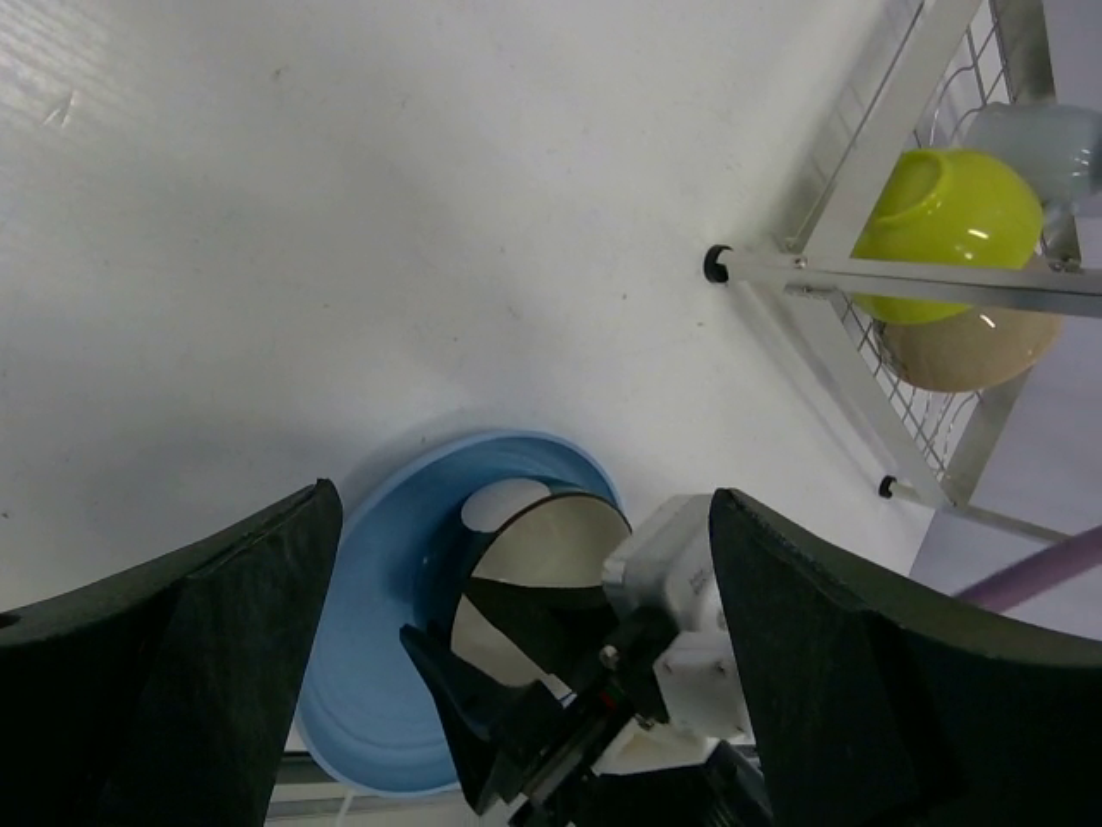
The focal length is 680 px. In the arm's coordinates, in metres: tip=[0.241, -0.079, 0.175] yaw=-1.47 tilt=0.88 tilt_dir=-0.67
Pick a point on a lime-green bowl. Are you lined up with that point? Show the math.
Lime-green bowl: at (954, 205)
Where the gripper would land if it went straight down: (271, 366)
Error right in the picture: about 0.328 m
Error up in the picture: about 0.066 m
Picture right, in the arm's axes = (cos(yaw), sin(yaw)) = (cos(-1.47), sin(-1.47)) = (0.101, -0.995)
Picture up, in the arm's axes = (-sin(yaw), cos(yaw)) = (0.995, 0.101)
Move = error right * picture right + error up * picture up = 0.328 * (0.101, -0.995) + 0.066 * (0.995, 0.101) = (0.099, -0.320) m
Goal = tip + move = (0.241, -0.079) + (0.099, -0.320) = (0.340, -0.399) m
Length of the move = sqrt(0.099^2 + (-0.320)^2) = 0.335 m
Lined up (within 0.02 m)? 0.335 >= 0.02, so no
